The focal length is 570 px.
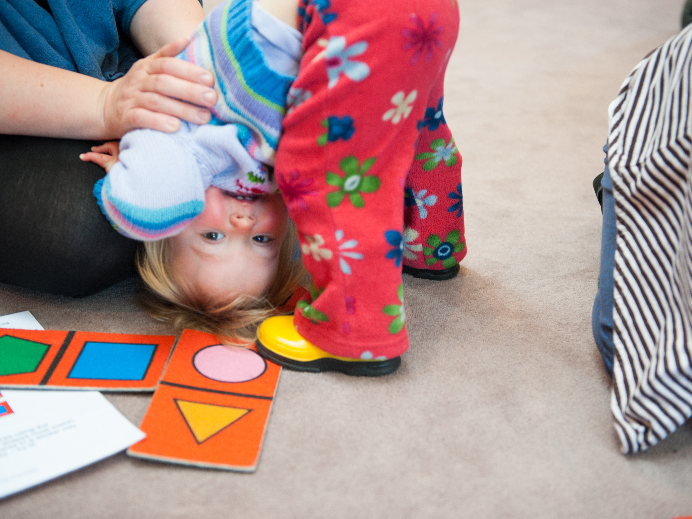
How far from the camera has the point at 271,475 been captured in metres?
0.64

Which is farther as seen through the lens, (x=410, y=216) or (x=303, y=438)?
(x=410, y=216)

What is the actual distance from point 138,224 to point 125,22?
0.50 meters

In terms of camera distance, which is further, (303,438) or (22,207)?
(22,207)

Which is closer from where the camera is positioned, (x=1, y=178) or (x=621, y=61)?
(x=1, y=178)

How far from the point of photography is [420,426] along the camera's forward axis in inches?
28.0

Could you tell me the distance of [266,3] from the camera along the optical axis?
0.73 meters

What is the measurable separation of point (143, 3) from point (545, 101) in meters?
1.34

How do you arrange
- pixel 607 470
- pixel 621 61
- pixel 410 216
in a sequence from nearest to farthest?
pixel 607 470 < pixel 410 216 < pixel 621 61

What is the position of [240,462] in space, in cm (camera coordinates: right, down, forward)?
(-12, 23, 64)

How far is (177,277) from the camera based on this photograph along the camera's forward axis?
2.77 ft

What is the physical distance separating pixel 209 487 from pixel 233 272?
1.03 feet

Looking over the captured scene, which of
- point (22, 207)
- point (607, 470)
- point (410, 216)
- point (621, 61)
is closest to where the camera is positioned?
point (607, 470)

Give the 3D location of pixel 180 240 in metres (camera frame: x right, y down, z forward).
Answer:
(-0.24, -0.03, 0.83)

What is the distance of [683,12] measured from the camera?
2.90 feet

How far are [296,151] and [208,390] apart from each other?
325 millimetres

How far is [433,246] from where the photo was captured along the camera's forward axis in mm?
995

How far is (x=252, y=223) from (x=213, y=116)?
6.1 inches

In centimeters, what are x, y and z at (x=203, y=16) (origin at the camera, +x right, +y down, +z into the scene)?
(-27, -46, 107)

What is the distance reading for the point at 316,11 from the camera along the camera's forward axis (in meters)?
0.67

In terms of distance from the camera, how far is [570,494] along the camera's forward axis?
63 centimetres

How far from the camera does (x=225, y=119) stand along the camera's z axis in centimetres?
75

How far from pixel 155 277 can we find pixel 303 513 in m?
0.43
